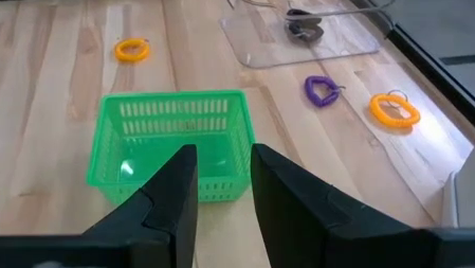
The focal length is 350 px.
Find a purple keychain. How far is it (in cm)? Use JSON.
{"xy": [321, 102], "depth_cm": 43.8}
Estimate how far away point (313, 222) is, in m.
0.07
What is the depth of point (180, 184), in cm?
7.6
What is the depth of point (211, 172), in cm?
36.6
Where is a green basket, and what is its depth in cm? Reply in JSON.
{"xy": [151, 122], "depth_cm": 38.7}
